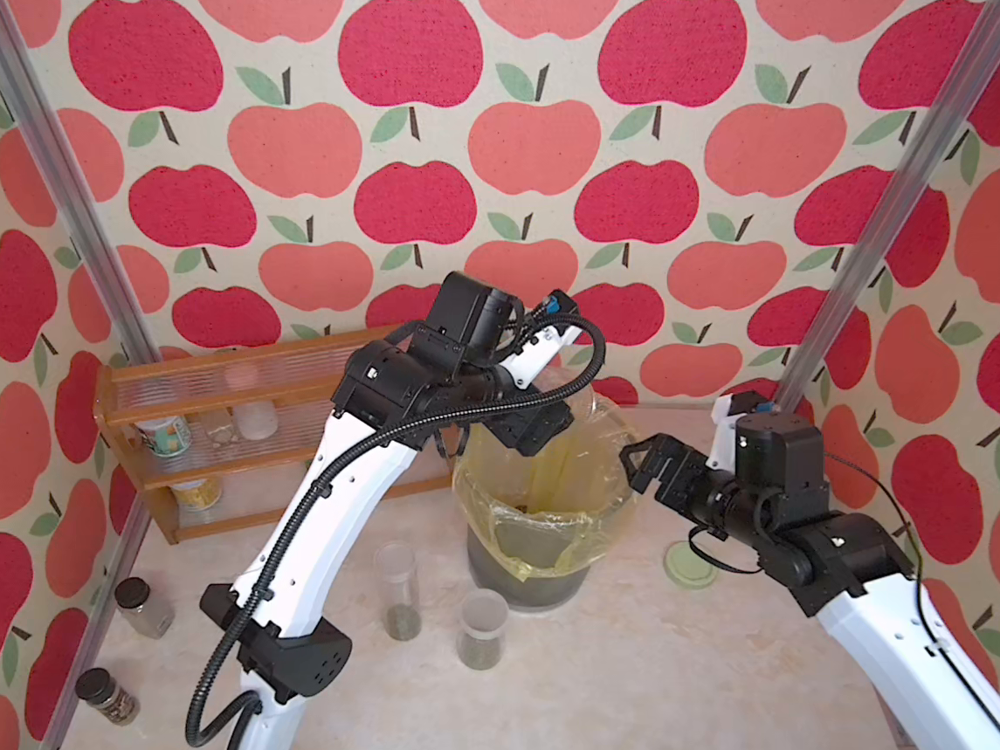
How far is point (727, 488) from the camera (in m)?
0.617
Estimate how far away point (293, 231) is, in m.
0.999
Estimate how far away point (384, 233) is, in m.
1.007
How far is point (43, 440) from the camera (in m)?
0.899
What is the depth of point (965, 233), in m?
0.845
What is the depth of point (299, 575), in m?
0.494
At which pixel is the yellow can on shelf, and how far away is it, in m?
(196, 500), 1.044 m
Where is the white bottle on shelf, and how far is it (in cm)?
(255, 416), 96.7 cm
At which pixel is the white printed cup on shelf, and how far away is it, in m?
(166, 437), 0.930 m
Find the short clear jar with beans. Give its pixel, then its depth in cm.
(483, 630), 82.7 cm
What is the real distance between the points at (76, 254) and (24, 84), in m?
0.233
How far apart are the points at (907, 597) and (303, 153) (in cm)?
88.7
